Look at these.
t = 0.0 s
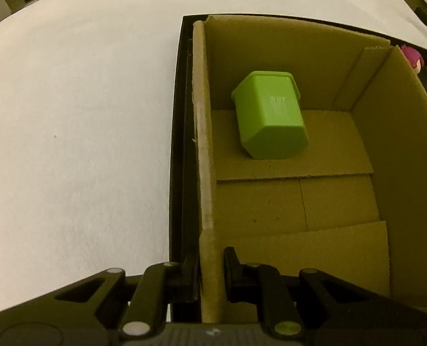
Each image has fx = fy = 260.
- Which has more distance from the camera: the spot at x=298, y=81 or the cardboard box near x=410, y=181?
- The spot at x=298, y=81
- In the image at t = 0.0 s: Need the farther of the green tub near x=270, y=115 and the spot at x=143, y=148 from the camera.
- The spot at x=143, y=148
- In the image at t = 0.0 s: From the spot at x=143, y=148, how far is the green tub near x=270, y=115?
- 114 mm
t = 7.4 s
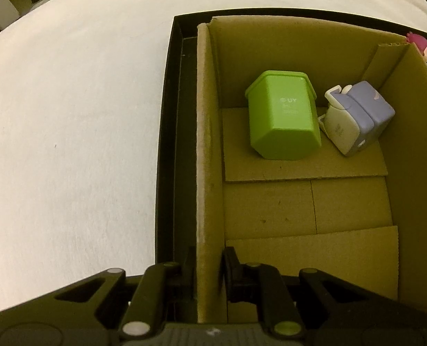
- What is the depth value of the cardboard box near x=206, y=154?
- 111 mm
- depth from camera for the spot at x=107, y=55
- 275 mm
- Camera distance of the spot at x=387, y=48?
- 137 mm
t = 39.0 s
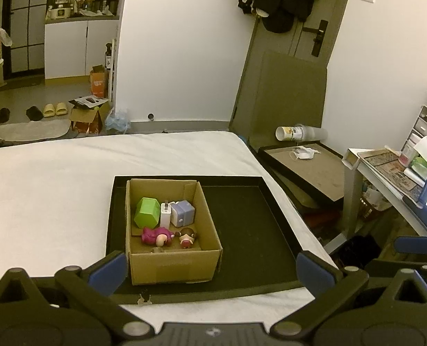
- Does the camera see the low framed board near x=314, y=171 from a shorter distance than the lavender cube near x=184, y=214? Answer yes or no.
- No
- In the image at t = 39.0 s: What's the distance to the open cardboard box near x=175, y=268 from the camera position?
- 401 mm
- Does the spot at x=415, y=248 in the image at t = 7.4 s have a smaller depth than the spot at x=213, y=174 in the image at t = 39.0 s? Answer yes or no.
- Yes
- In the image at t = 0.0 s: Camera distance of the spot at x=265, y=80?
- 176 mm
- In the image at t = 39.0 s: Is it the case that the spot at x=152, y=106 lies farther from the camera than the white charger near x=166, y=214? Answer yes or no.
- Yes
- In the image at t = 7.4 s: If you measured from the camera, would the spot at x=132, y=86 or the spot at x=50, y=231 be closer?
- The spot at x=50, y=231
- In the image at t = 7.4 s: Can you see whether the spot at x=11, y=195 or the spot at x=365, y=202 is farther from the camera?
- The spot at x=11, y=195
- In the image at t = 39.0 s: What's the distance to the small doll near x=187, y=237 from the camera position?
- 507 mm
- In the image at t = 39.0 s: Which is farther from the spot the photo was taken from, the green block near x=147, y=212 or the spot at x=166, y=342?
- The green block near x=147, y=212
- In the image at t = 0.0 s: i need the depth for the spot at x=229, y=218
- 188 mm
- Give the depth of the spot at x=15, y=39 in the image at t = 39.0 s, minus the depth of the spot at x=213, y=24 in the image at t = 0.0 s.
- 1980 mm
